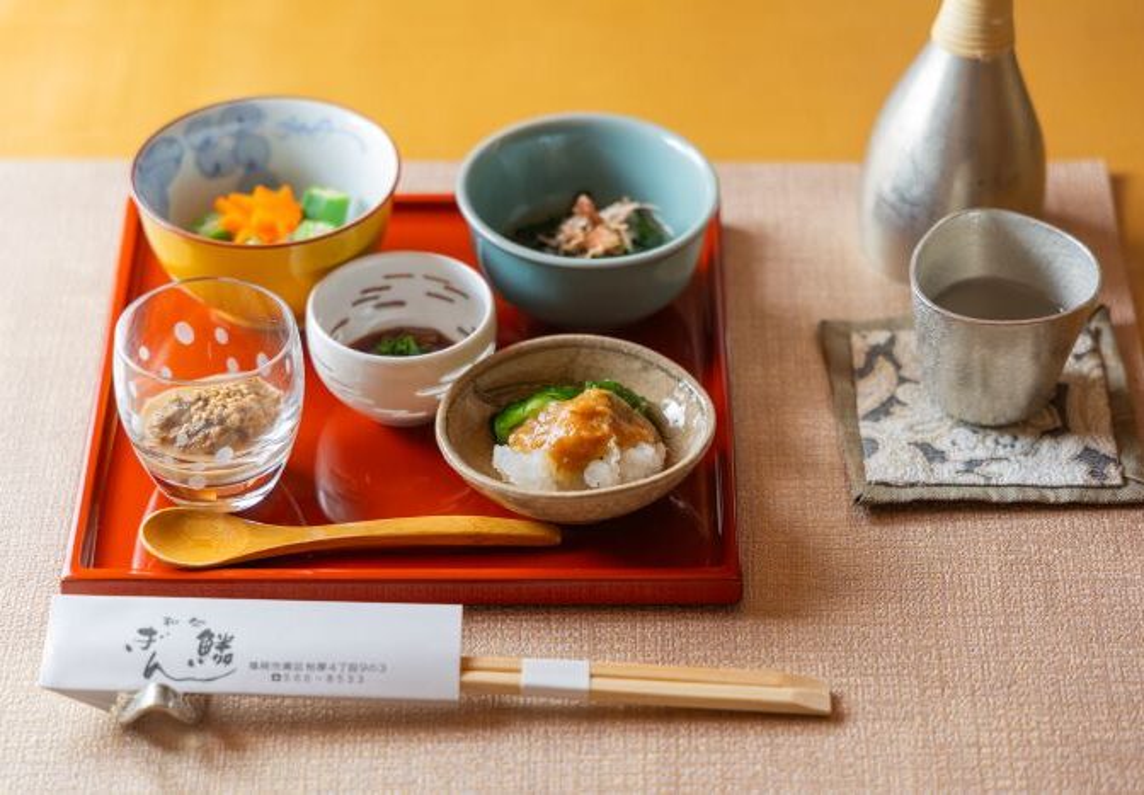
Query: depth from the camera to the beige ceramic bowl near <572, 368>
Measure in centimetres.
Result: 80.3 centimetres
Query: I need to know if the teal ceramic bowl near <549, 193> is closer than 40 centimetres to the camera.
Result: nope
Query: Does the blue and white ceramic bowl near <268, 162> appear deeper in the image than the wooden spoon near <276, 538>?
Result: yep
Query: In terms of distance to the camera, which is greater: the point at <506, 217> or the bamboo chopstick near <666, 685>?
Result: the point at <506, 217>
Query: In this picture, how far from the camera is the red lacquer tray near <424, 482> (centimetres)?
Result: 79.1 centimetres
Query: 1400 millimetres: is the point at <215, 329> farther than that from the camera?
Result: nope
